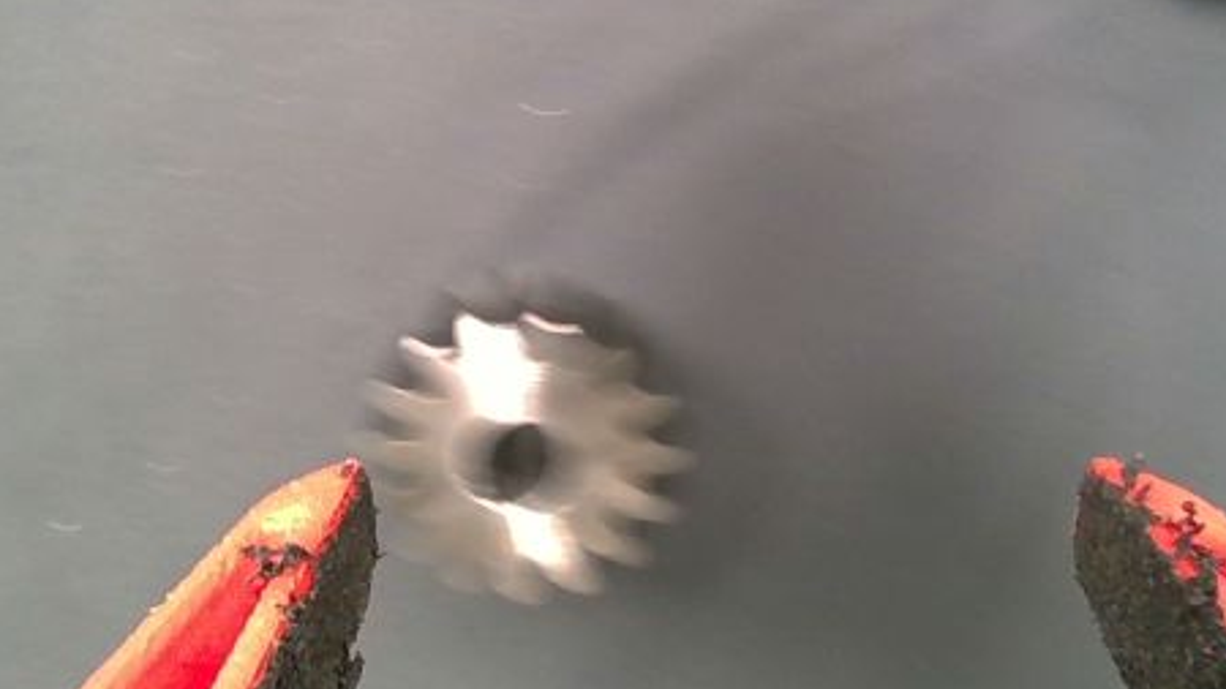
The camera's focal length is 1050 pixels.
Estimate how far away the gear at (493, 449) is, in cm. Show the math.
Real size ≈ 5.3 cm
Edge pixels: (388, 427), (654, 484)
Size in the image = √((654 - 388)² + (484 - 427)²) = 272 px
Depth = focal length × real size / size in the image = 1050 × 5.3 / 272 = 20.5 cm
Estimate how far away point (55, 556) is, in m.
0.205
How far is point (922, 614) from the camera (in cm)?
21.4
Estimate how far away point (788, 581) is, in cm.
21.2
